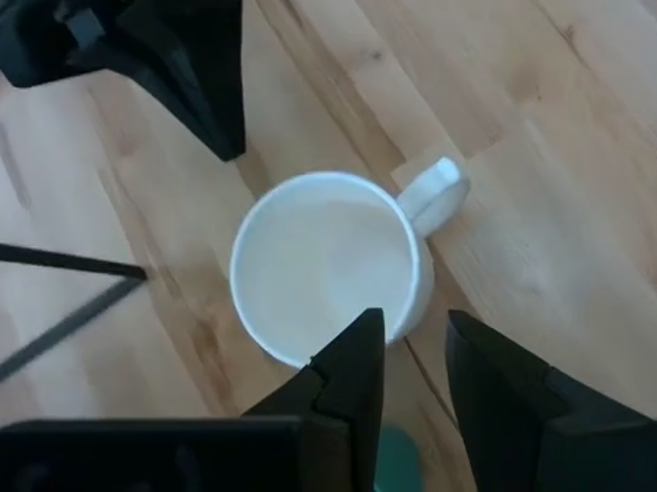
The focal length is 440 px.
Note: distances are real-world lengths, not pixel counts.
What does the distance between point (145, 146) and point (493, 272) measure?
0.886ft

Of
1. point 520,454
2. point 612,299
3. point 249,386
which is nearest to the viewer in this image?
point 520,454

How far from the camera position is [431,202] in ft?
0.586

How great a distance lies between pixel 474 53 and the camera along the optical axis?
10.91 inches

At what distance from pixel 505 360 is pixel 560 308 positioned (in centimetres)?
19.4

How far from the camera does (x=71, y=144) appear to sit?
376 millimetres

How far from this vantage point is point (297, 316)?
208mm

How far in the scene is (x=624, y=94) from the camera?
0.797ft

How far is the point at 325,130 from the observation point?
0.304 meters

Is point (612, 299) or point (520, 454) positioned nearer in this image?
point (520, 454)

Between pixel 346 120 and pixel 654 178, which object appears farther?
pixel 346 120

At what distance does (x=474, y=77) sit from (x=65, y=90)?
0.328 m

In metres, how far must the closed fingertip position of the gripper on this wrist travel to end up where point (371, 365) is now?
0.035

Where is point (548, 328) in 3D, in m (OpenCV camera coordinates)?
(0.125, 0.047, 0.240)

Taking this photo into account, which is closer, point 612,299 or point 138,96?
point 612,299

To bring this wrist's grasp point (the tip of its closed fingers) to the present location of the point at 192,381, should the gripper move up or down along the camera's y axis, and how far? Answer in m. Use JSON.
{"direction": "down", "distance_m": 0.073}

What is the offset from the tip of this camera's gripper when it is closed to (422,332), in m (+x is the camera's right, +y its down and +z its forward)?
(0.036, 0.033, 0.157)

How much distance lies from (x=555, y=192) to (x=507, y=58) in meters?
0.092

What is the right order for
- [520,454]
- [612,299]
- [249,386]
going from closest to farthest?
[520,454] → [612,299] → [249,386]

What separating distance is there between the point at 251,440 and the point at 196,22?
0.701 ft

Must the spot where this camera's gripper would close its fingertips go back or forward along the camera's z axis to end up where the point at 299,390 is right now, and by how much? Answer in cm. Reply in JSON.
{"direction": "back", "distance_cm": 4.1}

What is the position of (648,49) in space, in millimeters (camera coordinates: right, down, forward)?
(188, -116, 242)

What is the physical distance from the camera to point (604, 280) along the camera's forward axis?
0.234 meters

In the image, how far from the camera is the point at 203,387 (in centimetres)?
31.0

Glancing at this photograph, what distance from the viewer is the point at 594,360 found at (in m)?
0.230

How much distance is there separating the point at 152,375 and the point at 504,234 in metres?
0.258

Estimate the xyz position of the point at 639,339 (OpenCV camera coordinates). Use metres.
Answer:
(0.170, 0.051, 0.223)
